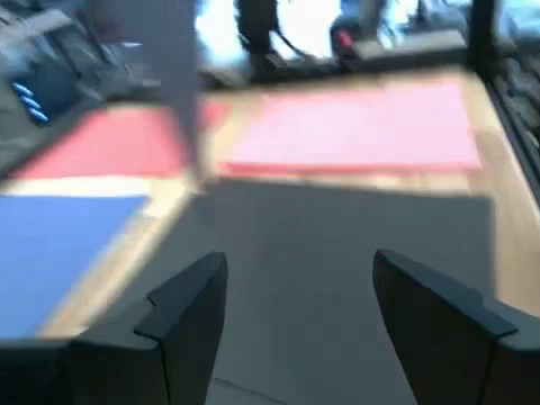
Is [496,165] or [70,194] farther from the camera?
[70,194]

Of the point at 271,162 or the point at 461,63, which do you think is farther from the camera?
the point at 461,63

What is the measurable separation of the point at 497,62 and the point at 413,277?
628mm

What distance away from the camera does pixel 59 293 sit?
0.355 m

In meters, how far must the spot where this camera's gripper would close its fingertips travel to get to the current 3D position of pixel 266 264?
0.228

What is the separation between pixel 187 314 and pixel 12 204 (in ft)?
1.913

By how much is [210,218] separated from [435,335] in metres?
0.348

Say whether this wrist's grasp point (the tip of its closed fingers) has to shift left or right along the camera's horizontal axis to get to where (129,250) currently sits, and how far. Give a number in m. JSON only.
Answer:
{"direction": "left", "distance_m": 0.160}

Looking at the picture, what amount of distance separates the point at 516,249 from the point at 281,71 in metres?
0.524

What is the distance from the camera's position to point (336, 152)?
46.9 centimetres

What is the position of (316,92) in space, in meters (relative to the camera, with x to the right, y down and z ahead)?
(0.082, -0.193, 0.644)

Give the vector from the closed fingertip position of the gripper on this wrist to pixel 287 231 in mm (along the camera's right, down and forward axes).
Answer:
(7, 9, 257)

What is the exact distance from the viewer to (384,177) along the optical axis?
16.06 inches

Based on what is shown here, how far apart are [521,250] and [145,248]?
1.151 feet

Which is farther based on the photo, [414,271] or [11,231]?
[11,231]

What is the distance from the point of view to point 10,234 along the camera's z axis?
1.508ft

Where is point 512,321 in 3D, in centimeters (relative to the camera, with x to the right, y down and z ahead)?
(4.3, 2.1, 6.3)

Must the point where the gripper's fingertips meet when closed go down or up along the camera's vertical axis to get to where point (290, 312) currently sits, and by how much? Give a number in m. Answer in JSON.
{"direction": "down", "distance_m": 0.067}

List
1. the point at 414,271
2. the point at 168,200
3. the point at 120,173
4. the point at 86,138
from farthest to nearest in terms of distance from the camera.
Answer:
1. the point at 86,138
2. the point at 120,173
3. the point at 168,200
4. the point at 414,271

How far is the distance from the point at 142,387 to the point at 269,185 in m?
0.392

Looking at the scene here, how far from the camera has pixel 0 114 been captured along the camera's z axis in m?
3.188

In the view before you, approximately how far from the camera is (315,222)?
37.0cm

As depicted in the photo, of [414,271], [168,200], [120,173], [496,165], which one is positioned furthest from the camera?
[120,173]

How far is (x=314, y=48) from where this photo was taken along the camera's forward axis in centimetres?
70.6

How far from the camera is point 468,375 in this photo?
6.5 cm

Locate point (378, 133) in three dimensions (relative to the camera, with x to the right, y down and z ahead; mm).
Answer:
(145, -93, 488)

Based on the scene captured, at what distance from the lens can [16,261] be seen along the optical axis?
410 mm
